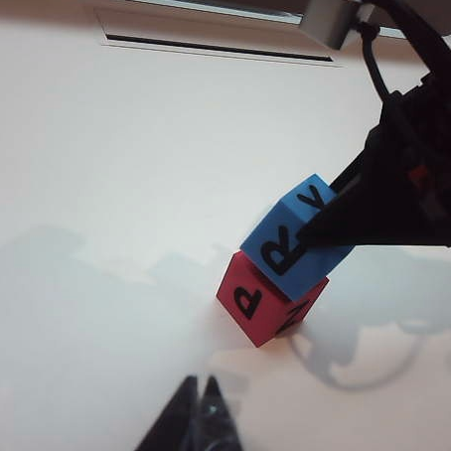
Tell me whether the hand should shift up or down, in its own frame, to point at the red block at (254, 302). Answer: down
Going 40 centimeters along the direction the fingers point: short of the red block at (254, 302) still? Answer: no
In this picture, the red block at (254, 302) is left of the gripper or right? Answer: right
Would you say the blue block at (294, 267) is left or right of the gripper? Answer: right
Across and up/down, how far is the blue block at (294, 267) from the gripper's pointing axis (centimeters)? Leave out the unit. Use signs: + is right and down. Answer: [3.9, 8.8]
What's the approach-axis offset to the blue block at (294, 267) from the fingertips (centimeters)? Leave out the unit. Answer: 16.8
